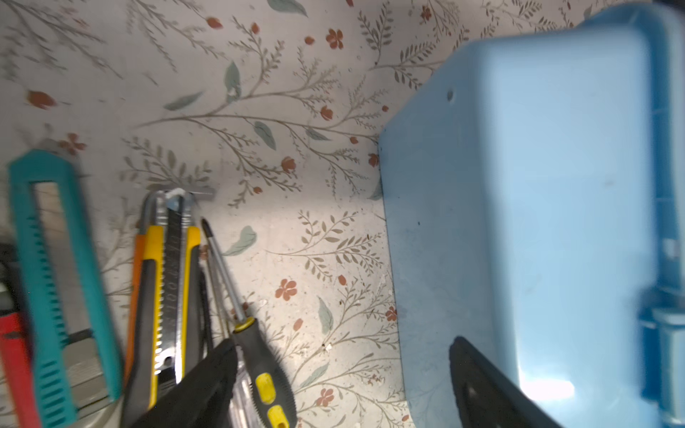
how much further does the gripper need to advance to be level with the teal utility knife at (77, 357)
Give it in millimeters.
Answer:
29 mm
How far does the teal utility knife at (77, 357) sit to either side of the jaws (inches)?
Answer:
6 in to the left
